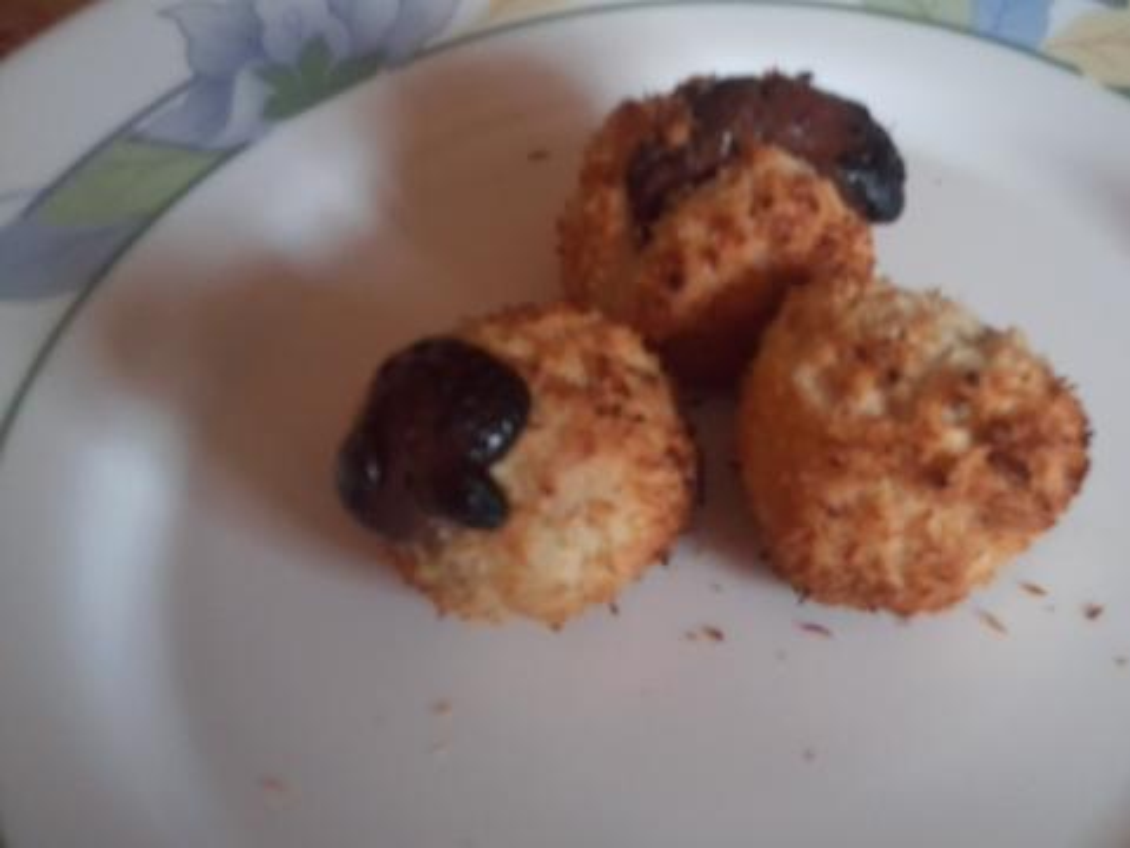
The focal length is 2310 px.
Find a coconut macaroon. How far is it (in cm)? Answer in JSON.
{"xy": [521, 465], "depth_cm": 26.8}
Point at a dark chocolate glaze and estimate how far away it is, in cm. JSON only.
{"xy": [778, 126], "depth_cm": 29.2}
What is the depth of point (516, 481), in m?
0.27
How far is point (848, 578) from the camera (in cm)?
28.1
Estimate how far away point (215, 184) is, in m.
0.31
